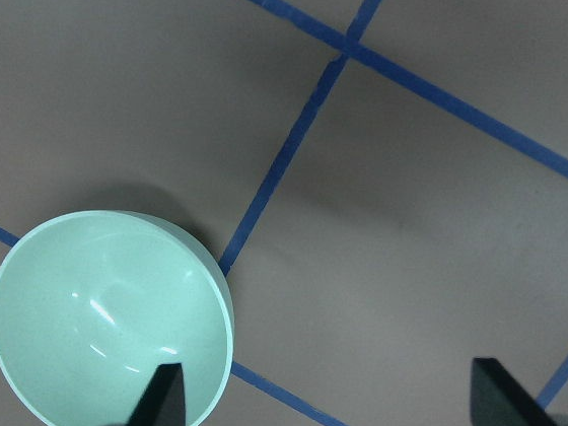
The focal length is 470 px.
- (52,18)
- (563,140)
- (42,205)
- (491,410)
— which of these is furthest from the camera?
(42,205)

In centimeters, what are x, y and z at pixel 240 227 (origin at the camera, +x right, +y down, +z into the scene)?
(-2.9, 1.0, 31.5)

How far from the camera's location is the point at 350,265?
0.312 m

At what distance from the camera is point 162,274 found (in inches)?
12.49

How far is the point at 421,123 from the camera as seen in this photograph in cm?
28.9

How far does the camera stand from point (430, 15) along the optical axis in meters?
0.276

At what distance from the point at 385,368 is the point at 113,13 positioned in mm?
294

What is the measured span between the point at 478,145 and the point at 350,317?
0.139 metres

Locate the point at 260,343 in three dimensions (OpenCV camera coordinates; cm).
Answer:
(-1.7, 9.1, 33.0)

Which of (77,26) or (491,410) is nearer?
(491,410)

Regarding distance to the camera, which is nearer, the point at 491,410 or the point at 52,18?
the point at 491,410

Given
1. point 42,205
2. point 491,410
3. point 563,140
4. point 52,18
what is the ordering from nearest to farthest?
point 491,410 → point 563,140 → point 52,18 → point 42,205

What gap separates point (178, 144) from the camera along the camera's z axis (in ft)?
1.014

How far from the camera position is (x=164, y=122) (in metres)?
0.307

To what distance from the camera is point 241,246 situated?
317 millimetres

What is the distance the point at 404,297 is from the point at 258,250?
0.102 m

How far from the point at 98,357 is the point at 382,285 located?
19.7cm

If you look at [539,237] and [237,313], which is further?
[237,313]

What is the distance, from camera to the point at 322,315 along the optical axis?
32.1 cm

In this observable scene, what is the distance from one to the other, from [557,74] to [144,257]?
0.282m

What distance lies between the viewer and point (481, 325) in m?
0.308

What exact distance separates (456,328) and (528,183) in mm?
104

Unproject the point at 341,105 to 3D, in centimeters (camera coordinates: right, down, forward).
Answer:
(3.6, -6.7, 29.3)
